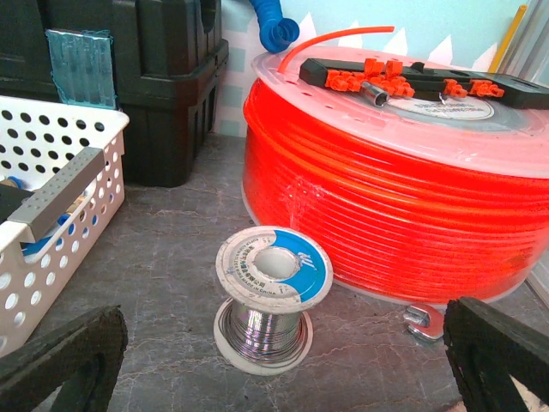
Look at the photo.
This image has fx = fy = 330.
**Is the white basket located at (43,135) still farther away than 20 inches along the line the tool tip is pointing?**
No

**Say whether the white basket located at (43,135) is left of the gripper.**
Yes

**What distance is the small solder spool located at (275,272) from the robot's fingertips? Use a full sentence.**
From the end effector fingertips to the small solder spool located at (275,272) it is 8.1 centimetres.

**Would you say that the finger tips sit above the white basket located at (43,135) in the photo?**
No.

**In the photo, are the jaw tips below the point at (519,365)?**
No.

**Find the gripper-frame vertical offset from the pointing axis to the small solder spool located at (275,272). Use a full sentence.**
The gripper's vertical error to the small solder spool located at (275,272), expressed in its own frame, is 3.9 centimetres down.

